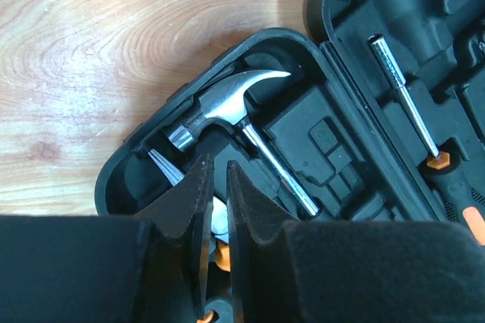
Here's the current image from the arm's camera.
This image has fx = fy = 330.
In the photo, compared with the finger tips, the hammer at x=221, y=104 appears higher.
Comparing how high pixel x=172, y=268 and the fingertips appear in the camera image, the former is lower.
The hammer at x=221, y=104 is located 1.5 in from the end effector's fingertips.
